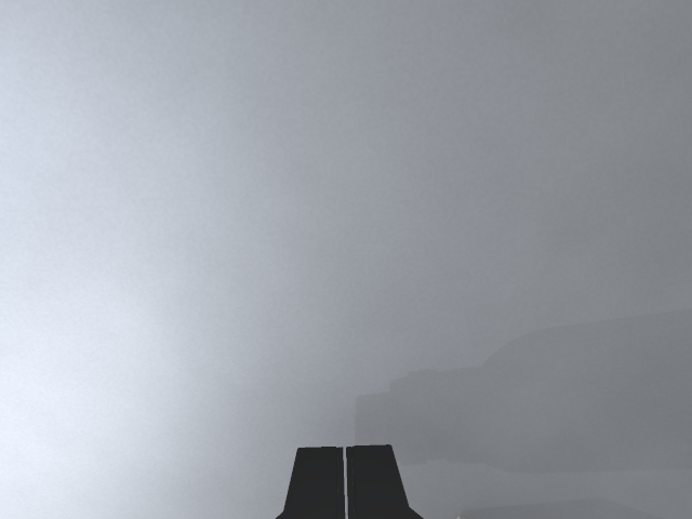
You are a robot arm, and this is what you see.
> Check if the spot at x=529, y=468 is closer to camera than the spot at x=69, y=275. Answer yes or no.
No.
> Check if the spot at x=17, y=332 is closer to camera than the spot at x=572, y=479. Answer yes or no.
Yes.
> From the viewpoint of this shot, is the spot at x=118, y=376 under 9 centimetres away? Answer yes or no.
No.
